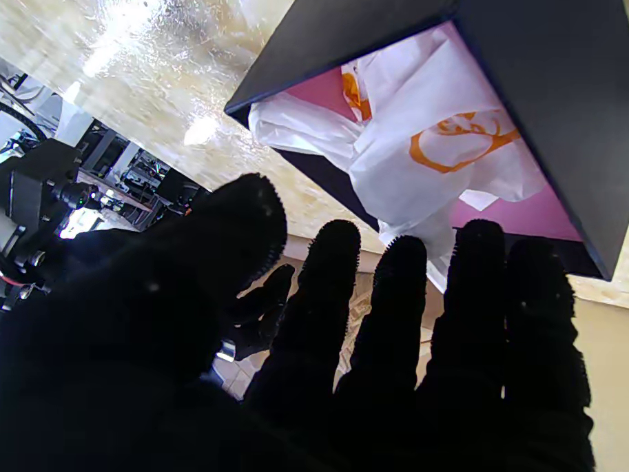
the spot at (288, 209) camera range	0.61 meters
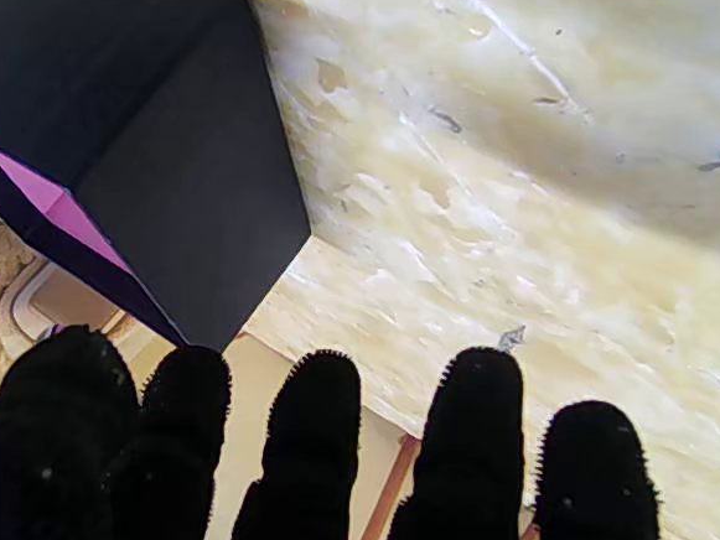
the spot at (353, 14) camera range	0.18 meters
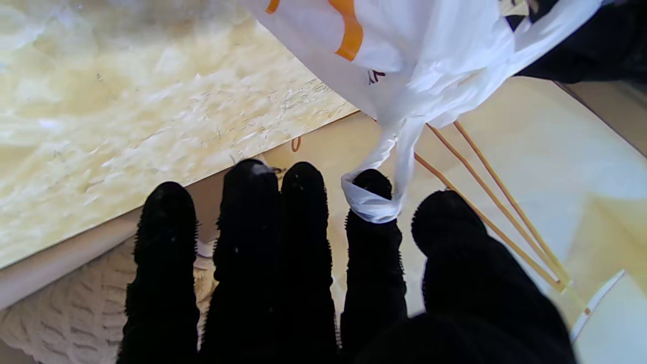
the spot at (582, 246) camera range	0.43 meters
